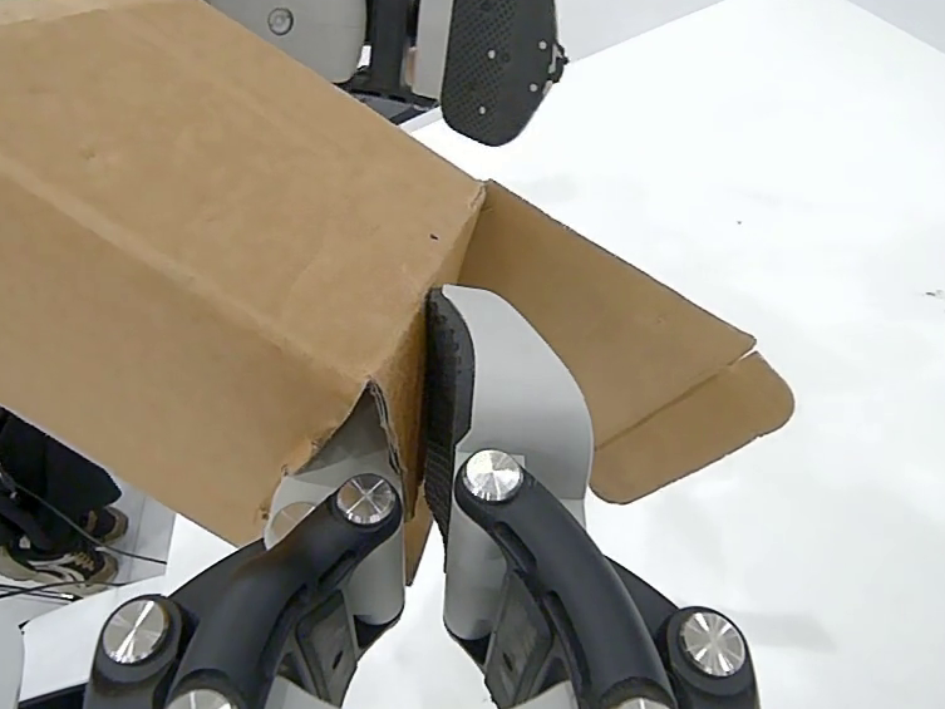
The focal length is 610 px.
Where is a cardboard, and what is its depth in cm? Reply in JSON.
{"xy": [133, 220], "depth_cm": 8.0}
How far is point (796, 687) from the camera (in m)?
0.219
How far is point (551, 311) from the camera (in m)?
0.147
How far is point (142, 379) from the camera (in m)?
0.088
